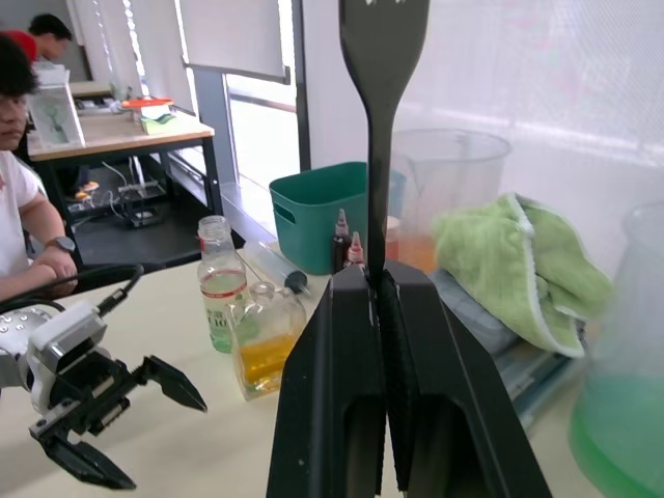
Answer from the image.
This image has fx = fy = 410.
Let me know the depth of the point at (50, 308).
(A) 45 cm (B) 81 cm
(A) 45 cm

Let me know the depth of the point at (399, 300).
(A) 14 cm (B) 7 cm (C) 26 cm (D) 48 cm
(B) 7 cm

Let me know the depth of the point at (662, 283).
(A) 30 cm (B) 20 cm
(A) 30 cm

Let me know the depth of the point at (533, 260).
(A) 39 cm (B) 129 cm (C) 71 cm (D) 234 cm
(A) 39 cm

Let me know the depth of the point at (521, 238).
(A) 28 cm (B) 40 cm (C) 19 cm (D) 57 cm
(B) 40 cm

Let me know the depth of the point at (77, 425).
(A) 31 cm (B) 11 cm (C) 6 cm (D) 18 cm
(A) 31 cm

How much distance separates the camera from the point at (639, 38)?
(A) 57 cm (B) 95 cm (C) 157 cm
(A) 57 cm

